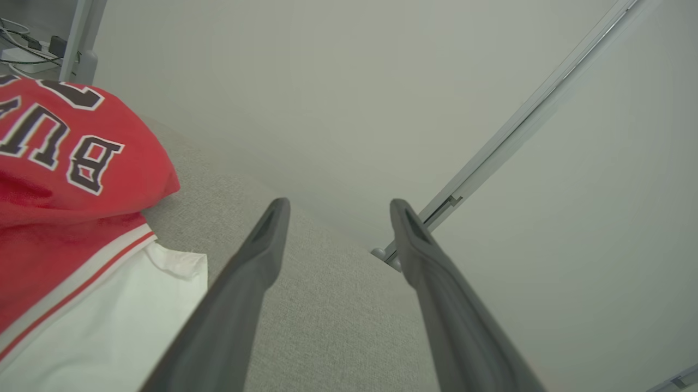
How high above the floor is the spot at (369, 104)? around 7.7 inches
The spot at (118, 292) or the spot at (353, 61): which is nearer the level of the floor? the spot at (118, 292)
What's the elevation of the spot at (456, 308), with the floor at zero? around 7.3 inches
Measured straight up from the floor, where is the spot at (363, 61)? around 10.6 inches
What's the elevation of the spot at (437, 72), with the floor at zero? around 13.5 inches
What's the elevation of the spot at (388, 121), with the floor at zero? around 7.5 inches
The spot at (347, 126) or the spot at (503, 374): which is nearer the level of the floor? the spot at (347, 126)
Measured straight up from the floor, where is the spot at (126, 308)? around 0.0 inches
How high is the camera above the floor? around 8.4 inches
